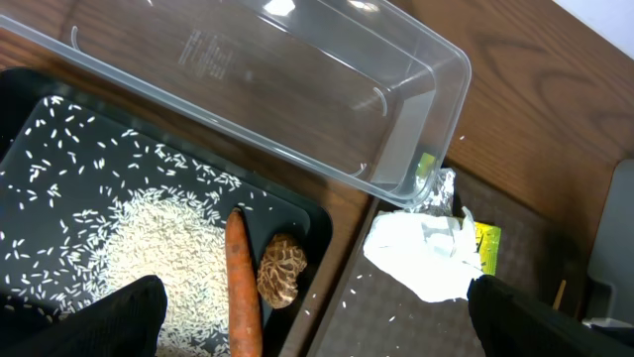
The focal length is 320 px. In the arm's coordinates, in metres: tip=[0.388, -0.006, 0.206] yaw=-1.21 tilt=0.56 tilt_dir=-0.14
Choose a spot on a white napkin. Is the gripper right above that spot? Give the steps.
White napkin: pixel (419, 247)
Where the gripper would land: (251, 221)
Gap right in the image ≈ 0.156 m
Gap up in the image ≈ -0.025 m
Image right, in the arm's axes = (cos(yaw), sin(yaw)) = (cos(-1.21), sin(-1.21)) = (0.353, -0.936)
Image up, in the arm's axes = (-sin(yaw), cos(yaw)) = (0.936, 0.353)
Move = gap right × image right + gap up × image up = 0.156 × (0.353, -0.936) + (-0.025) × (0.936, 0.353) = (0.032, -0.155) m
Target = tip + move = (0.388, -0.006) + (0.032, -0.155) = (0.420, -0.161) m
Length of the move = √(0.032² + (-0.155)²) = 0.158 m
Lined up (within 0.02 m)? 0.158 ≥ 0.02, so no
